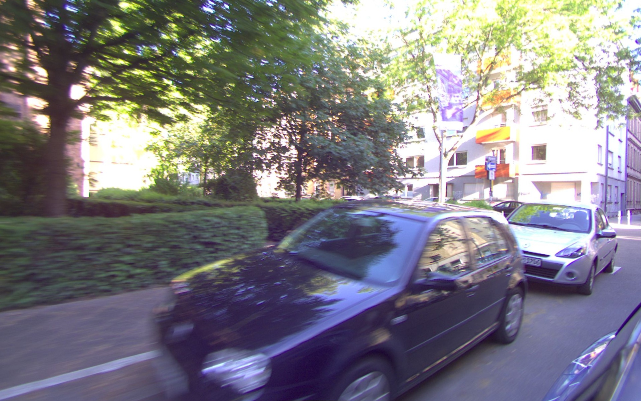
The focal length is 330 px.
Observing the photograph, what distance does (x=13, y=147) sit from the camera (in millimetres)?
8245

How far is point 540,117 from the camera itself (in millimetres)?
24860

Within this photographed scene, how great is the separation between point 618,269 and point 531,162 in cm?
2067

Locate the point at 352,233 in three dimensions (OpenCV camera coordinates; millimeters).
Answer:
(431, 422, 3982)

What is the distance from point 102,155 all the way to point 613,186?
179 feet

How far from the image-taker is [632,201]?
111 feet

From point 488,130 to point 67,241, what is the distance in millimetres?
28390

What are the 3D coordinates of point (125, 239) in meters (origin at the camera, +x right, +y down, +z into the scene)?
(-2.54, 0.54, 4.40)

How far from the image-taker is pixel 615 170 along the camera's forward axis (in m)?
27.9

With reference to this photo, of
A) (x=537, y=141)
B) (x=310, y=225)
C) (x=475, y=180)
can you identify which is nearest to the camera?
(x=310, y=225)

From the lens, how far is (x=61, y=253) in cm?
392

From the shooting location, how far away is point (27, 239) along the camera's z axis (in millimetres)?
3668

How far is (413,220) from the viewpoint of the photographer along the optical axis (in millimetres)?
2844

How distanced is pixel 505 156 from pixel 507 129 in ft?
15.8

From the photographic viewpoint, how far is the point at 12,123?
789 cm

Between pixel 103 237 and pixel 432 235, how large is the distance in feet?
13.5

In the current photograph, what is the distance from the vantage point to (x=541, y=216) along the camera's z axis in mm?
7366

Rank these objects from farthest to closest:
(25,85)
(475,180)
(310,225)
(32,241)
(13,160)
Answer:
(475,180)
(13,160)
(25,85)
(32,241)
(310,225)

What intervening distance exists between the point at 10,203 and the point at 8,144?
2019mm

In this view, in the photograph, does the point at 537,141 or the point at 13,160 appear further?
the point at 537,141

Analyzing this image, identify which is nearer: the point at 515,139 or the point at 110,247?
the point at 110,247

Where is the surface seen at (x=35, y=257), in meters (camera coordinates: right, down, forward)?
(-3.32, 0.69, 3.92)

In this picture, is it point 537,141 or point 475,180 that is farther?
point 475,180
